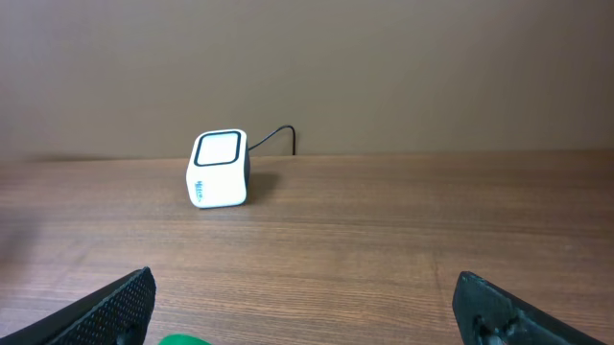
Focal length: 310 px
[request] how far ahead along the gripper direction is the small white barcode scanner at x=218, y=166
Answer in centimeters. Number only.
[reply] 36.1
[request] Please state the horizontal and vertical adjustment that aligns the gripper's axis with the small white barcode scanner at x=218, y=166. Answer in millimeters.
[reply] 133 left / 118 down
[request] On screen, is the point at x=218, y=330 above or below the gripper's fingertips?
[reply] below
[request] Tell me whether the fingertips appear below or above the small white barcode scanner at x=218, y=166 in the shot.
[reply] below
